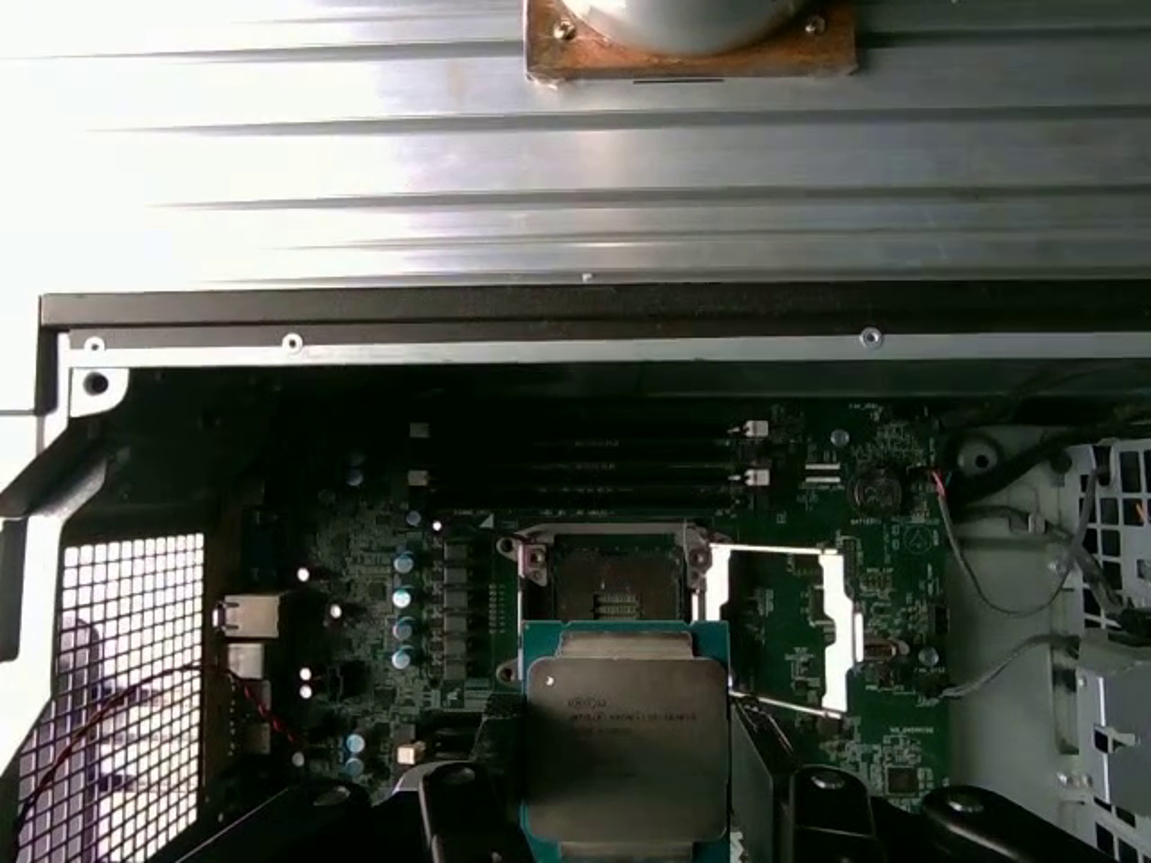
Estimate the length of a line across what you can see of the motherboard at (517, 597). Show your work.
Actual size ~ 28.4 cm
Edge pixels: (277, 593), (945, 605)
Apparent size = sqrt((945 - 277)**2 + (605 - 593)**2) = 668 px
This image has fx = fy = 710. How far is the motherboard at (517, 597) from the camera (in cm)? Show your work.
Depth = focal length * actual size / apparent size = 710 * 28.4 / 668 = 30.2 cm
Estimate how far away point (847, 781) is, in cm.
10.6
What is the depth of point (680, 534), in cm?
31.0
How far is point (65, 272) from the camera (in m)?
0.34
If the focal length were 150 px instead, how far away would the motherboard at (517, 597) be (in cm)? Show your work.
Depth = focal length * actual size / apparent size = 150 * 28.4 / 668 = 6.4 cm
